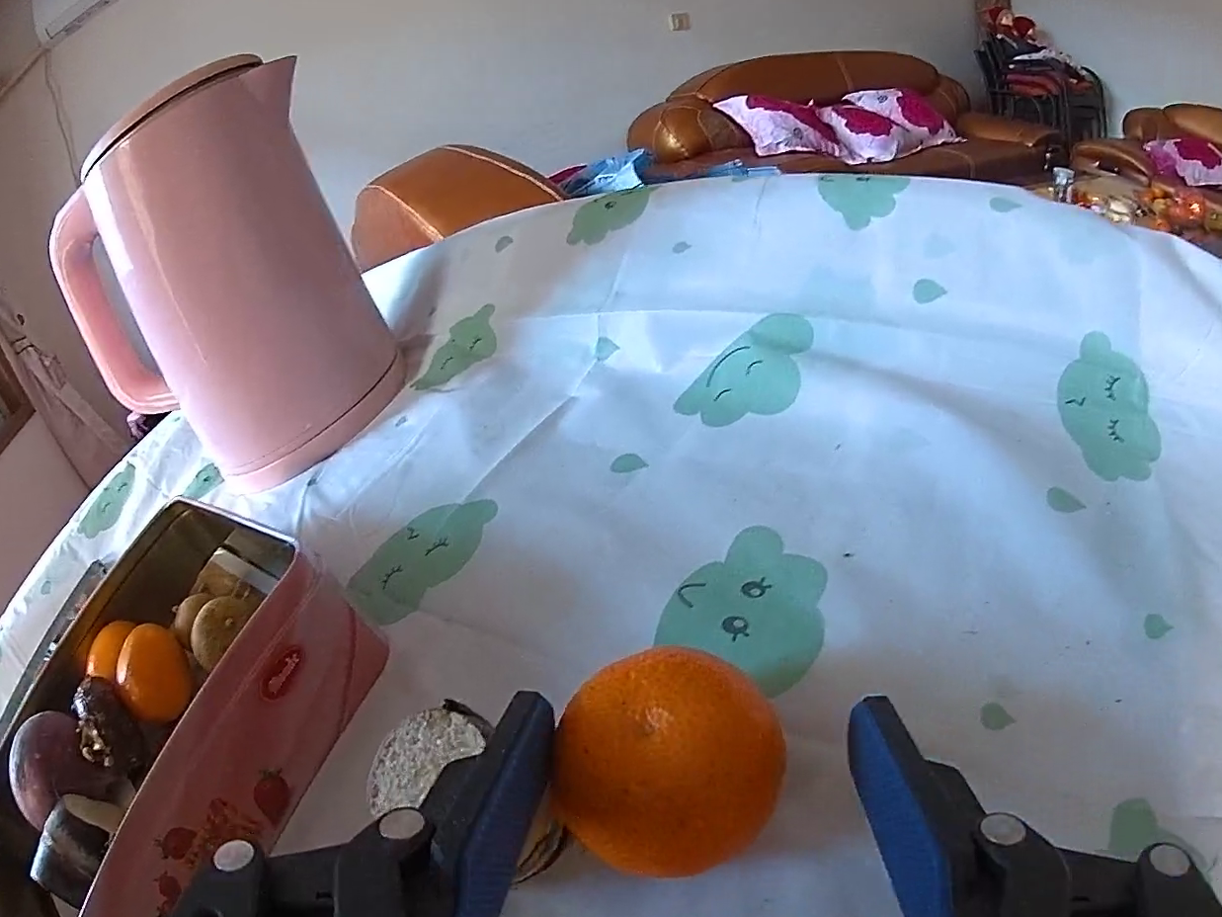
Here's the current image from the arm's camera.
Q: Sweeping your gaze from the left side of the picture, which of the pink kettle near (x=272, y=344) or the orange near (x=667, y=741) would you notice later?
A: The orange
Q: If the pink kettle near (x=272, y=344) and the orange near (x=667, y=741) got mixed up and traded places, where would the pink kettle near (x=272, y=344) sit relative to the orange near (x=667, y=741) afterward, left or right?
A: Right
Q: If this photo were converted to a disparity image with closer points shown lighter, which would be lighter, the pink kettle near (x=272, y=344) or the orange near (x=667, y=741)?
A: The orange
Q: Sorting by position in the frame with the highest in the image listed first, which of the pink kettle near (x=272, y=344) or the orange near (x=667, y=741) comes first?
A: The pink kettle
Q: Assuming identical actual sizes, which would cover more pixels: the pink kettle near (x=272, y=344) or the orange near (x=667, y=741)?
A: The orange
